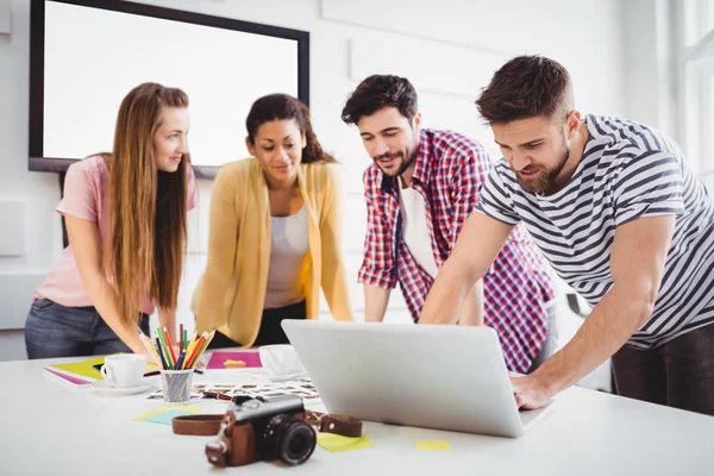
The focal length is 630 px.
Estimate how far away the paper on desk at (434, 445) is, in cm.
86.7
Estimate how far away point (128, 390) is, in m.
1.220
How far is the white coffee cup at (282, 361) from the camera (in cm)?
133.8
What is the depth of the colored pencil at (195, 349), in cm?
118.0
